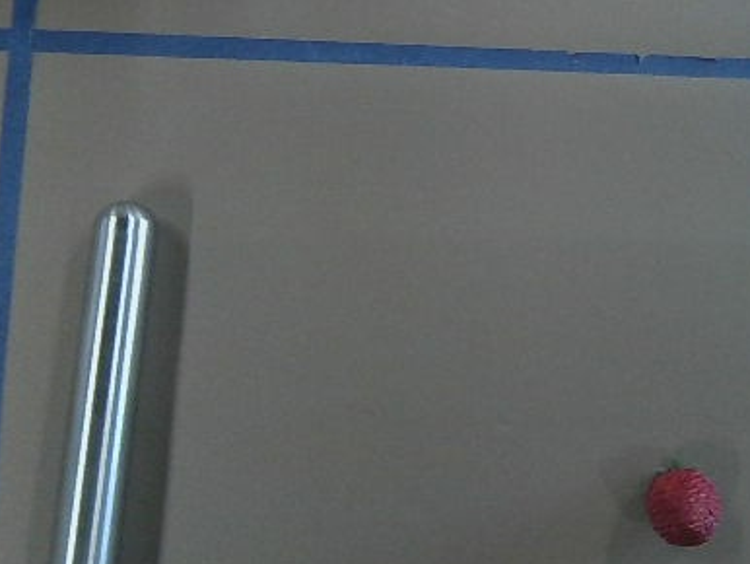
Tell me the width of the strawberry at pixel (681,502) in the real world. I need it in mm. approximately 30mm
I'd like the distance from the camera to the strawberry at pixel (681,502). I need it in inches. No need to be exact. approximately 14in
